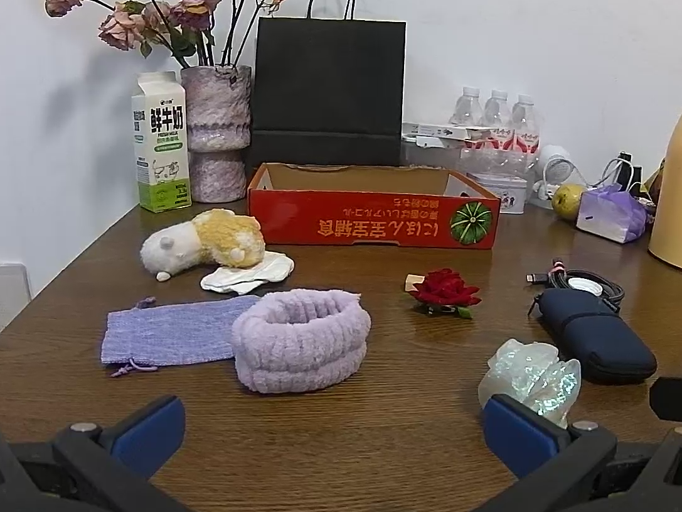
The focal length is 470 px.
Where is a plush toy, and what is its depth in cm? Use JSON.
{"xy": [216, 237], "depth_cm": 47.3}
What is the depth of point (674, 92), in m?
0.856
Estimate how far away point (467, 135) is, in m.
0.739
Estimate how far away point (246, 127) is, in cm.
75.5
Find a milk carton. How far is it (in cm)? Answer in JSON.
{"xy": [160, 112], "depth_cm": 67.8}
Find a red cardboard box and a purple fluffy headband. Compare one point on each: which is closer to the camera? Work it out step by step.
Red cardboard box: pixel (359, 203), depth ≈ 57.1 cm
Purple fluffy headband: pixel (300, 339), depth ≈ 28.3 cm
Compare the depths: 28.3 < 57.1
Closer: purple fluffy headband
